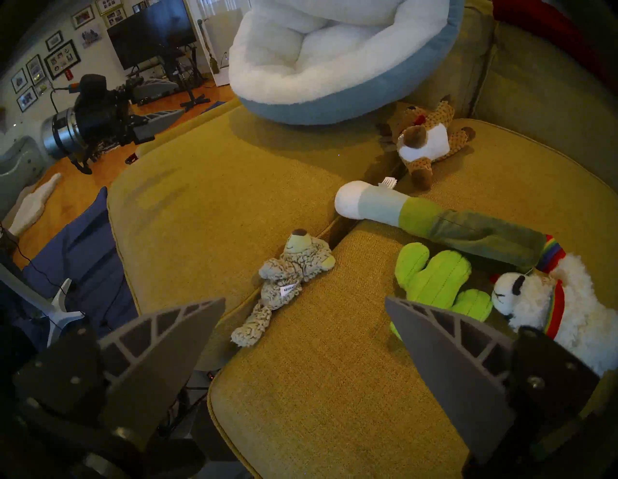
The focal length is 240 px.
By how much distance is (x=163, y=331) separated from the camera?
7.5cm

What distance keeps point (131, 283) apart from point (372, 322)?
36.0cm

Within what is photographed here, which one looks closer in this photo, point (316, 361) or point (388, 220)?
point (316, 361)

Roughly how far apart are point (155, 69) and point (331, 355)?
5105mm

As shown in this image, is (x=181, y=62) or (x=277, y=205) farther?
(x=181, y=62)

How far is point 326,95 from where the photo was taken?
13.36 inches

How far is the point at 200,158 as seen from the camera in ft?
1.557

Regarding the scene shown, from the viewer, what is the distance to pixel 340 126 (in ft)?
1.475

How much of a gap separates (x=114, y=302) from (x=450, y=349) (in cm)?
151.3

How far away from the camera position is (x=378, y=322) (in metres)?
0.228

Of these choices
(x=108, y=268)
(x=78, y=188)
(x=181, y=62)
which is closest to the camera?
(x=108, y=268)

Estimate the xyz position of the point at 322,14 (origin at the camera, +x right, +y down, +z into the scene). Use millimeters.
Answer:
(35, -432, 388)

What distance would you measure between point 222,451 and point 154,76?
511.6 cm

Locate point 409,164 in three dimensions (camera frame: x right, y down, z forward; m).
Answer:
(0.155, -0.108, 0.336)

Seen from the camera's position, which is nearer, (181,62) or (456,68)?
(456,68)

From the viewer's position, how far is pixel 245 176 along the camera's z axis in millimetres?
402

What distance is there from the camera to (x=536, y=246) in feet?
0.542

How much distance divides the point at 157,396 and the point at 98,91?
16.44 inches

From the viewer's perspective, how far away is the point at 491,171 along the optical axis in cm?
31.9

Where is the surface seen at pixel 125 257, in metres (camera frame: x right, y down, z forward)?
(-0.312, 0.035, 0.377)

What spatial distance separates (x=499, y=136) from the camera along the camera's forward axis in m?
0.375

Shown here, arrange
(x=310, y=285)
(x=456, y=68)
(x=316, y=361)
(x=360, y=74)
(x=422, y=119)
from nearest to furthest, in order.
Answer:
(x=316, y=361), (x=310, y=285), (x=360, y=74), (x=422, y=119), (x=456, y=68)

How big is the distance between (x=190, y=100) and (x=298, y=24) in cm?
335.7
